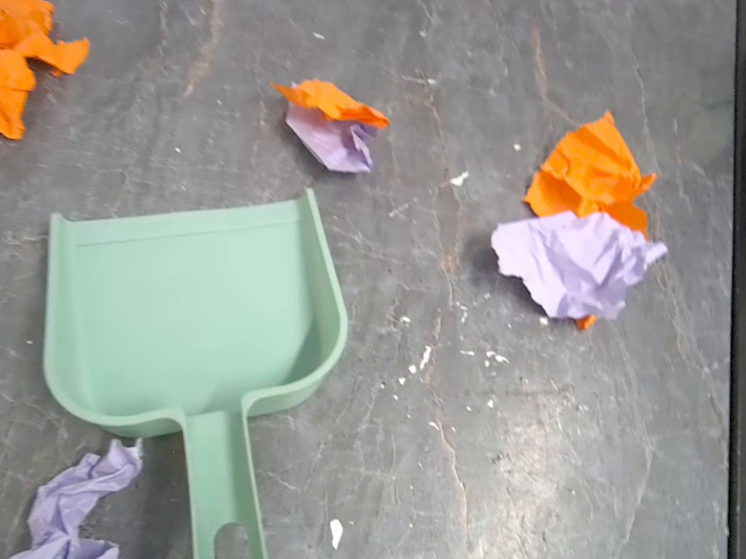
To tow the dustpan closer to the centre of the photo, which side of it should the rope be tied to, left or right?
a. right b. left

a

If the dustpan were pushed sideways toward the image's middle, would it go left or right?
a. left b. right

b

